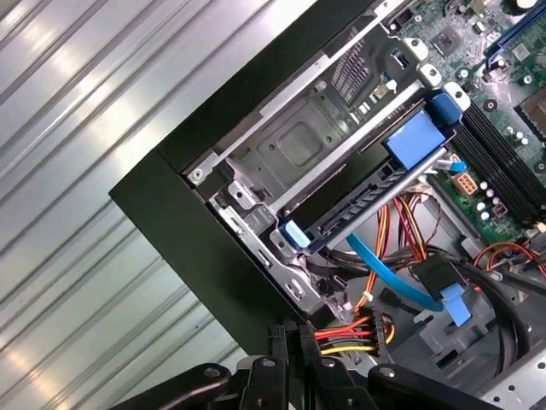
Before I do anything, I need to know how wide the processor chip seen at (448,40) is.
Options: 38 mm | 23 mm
23 mm
